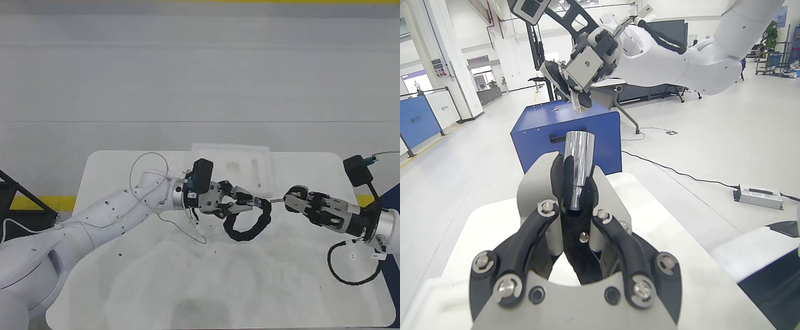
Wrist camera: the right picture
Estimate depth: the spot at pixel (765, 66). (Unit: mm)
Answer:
~5297 millimeters
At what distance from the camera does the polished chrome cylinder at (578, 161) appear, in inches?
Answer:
~5 inches
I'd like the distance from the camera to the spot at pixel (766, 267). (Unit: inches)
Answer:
~23 inches
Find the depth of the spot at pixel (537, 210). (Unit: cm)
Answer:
~8 centimeters
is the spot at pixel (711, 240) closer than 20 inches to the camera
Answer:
no
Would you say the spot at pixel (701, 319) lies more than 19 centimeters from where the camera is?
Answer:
yes
